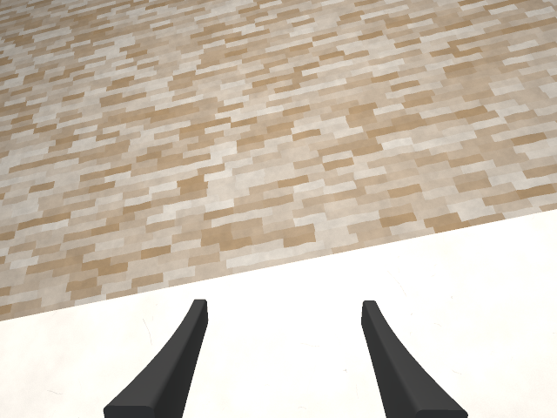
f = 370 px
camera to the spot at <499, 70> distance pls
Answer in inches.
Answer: 52.9
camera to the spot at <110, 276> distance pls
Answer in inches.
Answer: 47.3
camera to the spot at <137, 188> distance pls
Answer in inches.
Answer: 53.3
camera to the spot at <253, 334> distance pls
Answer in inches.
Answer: 14.0
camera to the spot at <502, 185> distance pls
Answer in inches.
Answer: 44.7
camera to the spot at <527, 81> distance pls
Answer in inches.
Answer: 51.2
